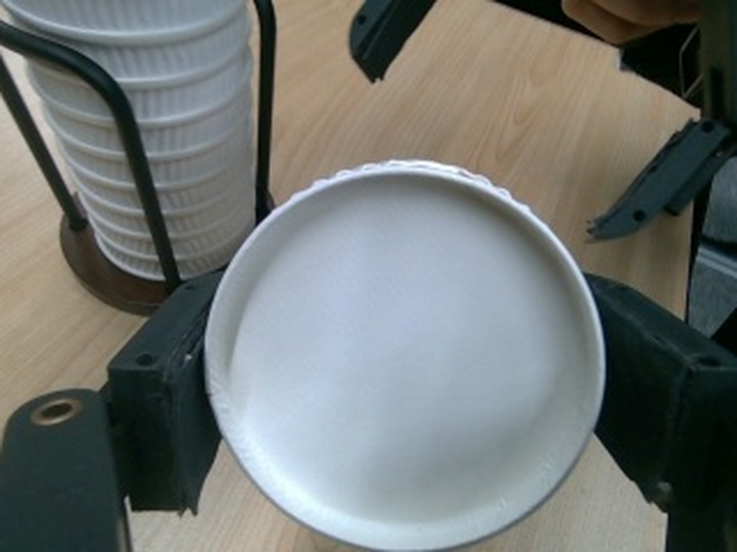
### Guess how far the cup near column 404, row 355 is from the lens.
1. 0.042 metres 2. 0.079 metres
2

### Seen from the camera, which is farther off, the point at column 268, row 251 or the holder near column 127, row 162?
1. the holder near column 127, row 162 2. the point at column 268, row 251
1

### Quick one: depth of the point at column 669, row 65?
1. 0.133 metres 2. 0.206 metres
2

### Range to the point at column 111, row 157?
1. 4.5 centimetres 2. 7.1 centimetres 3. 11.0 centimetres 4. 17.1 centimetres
4

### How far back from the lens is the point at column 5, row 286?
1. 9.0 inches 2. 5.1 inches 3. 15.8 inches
1

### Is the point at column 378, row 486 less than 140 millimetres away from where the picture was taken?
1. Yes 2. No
1

